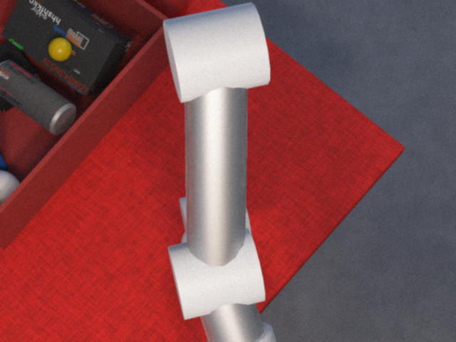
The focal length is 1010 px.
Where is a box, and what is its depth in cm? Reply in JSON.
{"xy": [83, 35], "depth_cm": 149.5}
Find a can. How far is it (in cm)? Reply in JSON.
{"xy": [35, 98], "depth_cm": 145.9}
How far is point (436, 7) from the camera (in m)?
2.39
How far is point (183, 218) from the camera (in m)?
1.33
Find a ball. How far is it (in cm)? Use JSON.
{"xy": [60, 49], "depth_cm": 147.7}
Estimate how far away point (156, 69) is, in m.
1.55
